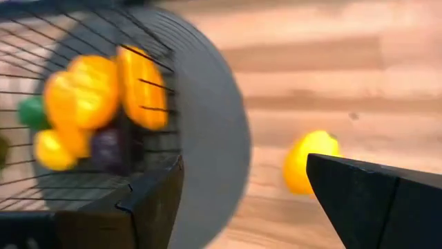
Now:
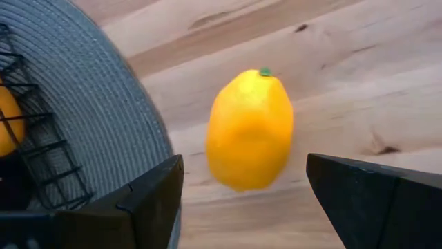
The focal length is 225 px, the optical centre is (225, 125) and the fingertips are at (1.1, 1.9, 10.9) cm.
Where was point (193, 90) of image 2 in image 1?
[279, 128]
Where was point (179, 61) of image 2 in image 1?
[276, 108]
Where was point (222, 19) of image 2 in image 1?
[310, 95]
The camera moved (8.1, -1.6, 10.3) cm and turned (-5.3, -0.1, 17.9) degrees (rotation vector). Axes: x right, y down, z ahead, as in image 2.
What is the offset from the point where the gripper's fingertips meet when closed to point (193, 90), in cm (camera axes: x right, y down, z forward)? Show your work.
Same point in image 1: (279, 128)
Lens distortion: small
Without the rotation = (279, 128) rotated by (5.3, 0.1, -17.9) degrees = (275, 91)
Disparity in x = 275 - 193 = 82 px
Pixels from centre = 275 - 225 = 50 px
Depth = (focal length * move right - pixels from centre * move ahead) / disparity = (225 * 8.1 - 50 * 10.3) / 82 = (1822.5 - 515) / 82 = 1307.5 / 82 = 15.9 cm
Right of the camera = (x - centre x) * depth / focal length = (193 - 225) * 15.9 / 225 = -2.3 cm
Down from the camera = (y - centre y) * depth / focal length = (90 - 125) * 15.9 / 225 = -2.5 cm
From the fingertips = (right, down, depth) - fingertips = (-2.3, -2.5, 15.9) - (1.1, 1.9, 10.9) = (-3.4, -4.4, 5.0) cm
Between the fingers? no
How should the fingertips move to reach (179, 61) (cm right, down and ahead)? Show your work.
Same point in image 1: (276, 108)
Lens distortion: small
Without the rotation = (276, 108) rotated by (5.3, 0.1, -17.9) degrees = (266, 72)
Disparity in x = 266 - 179 = 87 px
Pixels from centre = 266 - 225 = 41 px
Depth = (focal length * move right - pixels from centre * move ahead) / disparity = (225 * 8.1 - 41 * 10.3) / 87 = (1822.5 - 422.3) / 87 = 1400.2 / 87 = 16.1 cm
Right of the camera = (x - centre x) * depth / focal length = (179 - 225) * 16.1 / 225 = -3.3 cm
Down from the camera = (y - centre y) * depth / focal length = (61 - 125) * 16.1 / 225 = -4.6 cm
From the fingertips = (right, down, depth) - fingertips = (-3.3, -4.6, 16.1) - (1.1, 1.9, 10.9) = (-4.4, -6.5, 5.2) cm
Between the fingers? no
